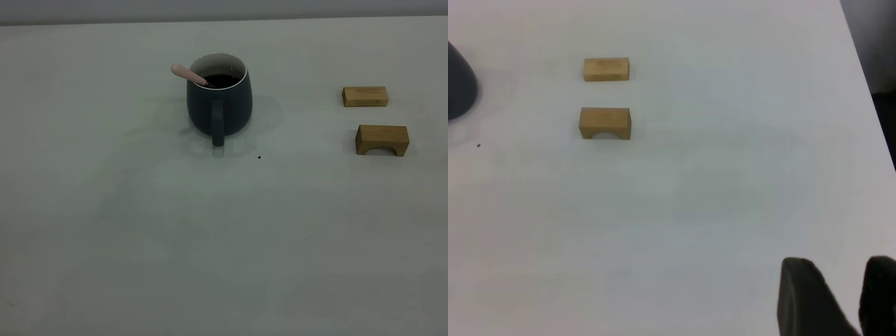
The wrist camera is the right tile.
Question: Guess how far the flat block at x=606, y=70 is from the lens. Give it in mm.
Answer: ~589 millimetres

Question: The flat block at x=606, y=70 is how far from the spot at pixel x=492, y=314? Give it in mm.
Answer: ~336 millimetres

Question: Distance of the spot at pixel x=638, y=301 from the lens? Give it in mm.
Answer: ~454 millimetres

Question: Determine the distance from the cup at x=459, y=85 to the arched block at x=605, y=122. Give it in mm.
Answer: ~192 millimetres

